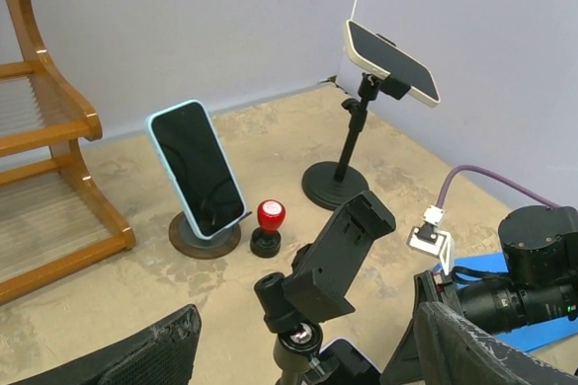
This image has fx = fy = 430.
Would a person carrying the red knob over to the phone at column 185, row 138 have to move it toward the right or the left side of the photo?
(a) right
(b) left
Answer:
b
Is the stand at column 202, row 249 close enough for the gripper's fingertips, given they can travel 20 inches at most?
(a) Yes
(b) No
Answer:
a
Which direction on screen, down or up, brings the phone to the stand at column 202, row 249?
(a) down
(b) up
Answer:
a
